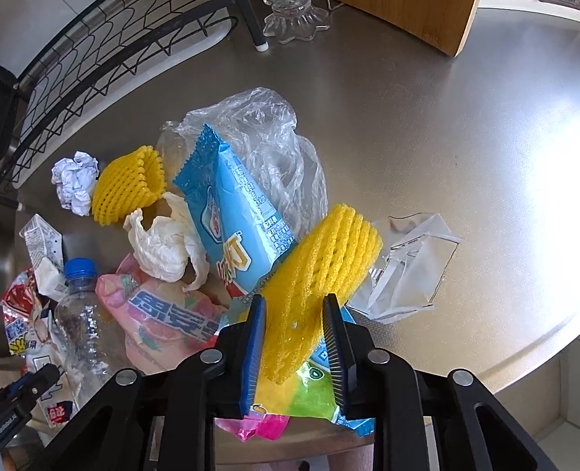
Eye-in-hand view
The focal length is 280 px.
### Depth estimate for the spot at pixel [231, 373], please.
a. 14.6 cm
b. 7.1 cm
b.

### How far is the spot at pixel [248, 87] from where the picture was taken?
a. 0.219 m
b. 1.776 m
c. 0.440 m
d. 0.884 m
a.

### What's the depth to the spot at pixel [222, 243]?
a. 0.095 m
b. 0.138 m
b.

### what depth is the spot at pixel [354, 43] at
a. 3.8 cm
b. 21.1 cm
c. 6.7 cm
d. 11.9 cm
b.

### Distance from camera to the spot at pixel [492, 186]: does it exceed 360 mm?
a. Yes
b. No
b.

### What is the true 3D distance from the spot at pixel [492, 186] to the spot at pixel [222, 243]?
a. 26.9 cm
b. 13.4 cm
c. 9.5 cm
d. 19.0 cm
d.

